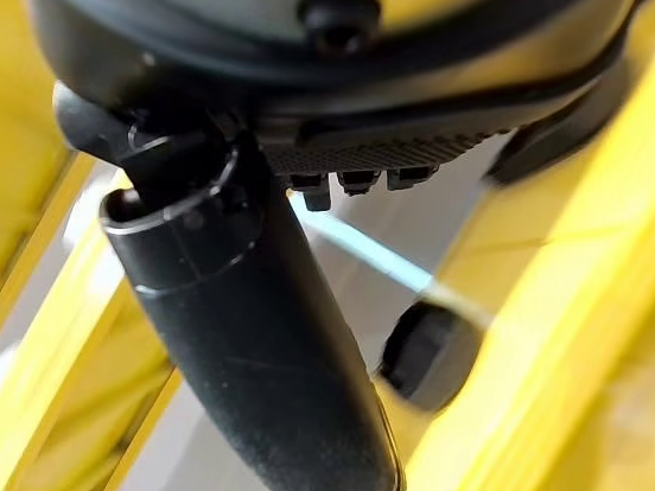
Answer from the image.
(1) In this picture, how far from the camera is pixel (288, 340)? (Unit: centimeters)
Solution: Depth: 6.3 cm.
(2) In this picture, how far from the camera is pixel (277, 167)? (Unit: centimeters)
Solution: Depth: 7.6 cm.
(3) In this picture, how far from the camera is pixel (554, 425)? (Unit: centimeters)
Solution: Depth: 28.0 cm.
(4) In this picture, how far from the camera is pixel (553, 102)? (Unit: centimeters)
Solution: Depth: 6.0 cm.
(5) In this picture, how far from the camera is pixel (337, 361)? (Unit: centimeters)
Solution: Depth: 7.0 cm.
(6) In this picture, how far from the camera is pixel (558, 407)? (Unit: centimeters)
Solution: Depth: 28.1 cm.
